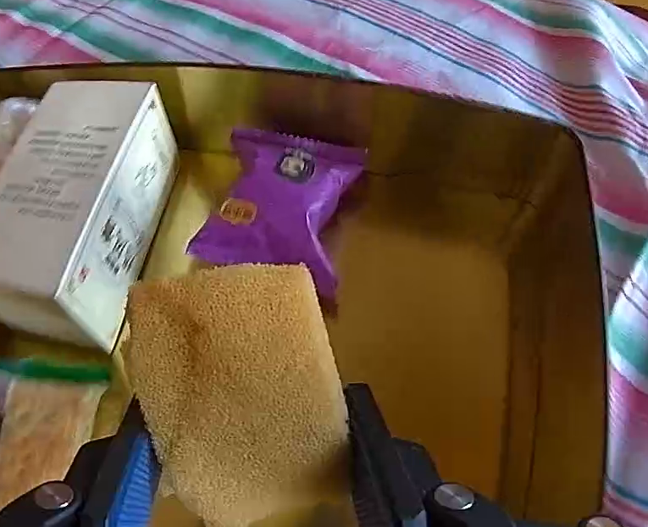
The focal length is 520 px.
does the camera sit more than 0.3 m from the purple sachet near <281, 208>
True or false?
false
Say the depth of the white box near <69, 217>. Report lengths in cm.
15.8 cm
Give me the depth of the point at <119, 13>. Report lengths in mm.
296 mm
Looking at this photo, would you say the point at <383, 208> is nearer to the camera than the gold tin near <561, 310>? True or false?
false
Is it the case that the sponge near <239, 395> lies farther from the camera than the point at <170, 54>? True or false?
false
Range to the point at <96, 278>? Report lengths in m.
0.167 m
